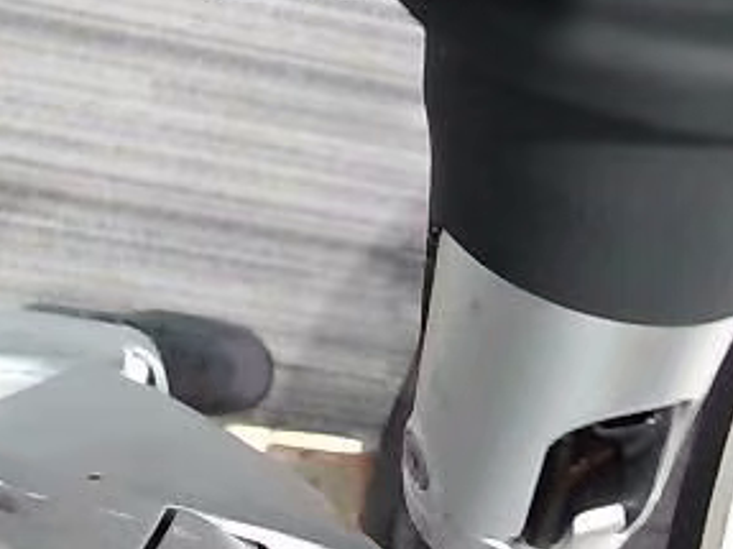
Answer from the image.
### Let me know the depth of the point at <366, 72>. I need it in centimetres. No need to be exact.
62 cm

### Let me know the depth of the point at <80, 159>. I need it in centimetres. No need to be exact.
57 cm

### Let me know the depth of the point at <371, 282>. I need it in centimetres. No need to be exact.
60 cm

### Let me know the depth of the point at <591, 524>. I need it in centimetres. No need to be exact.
10 cm

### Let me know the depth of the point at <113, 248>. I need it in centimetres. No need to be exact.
56 cm

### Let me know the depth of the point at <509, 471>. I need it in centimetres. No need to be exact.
10 cm

